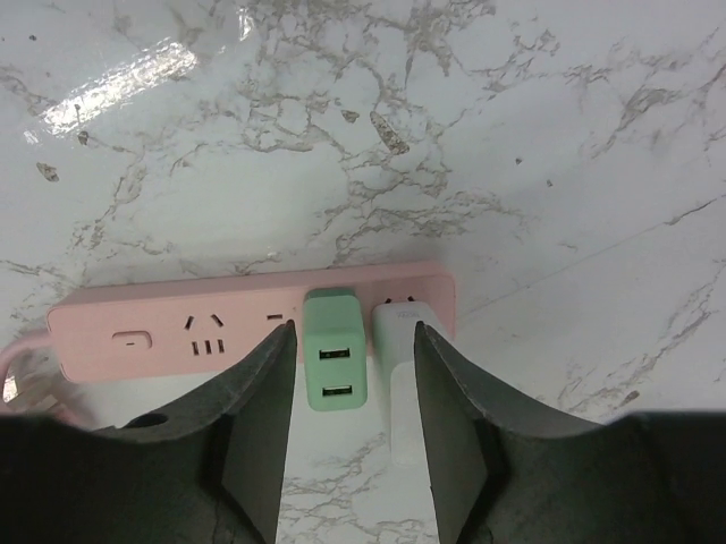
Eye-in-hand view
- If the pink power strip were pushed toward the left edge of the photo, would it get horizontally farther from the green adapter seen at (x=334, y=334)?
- Yes.
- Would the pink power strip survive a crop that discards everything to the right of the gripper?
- Yes.
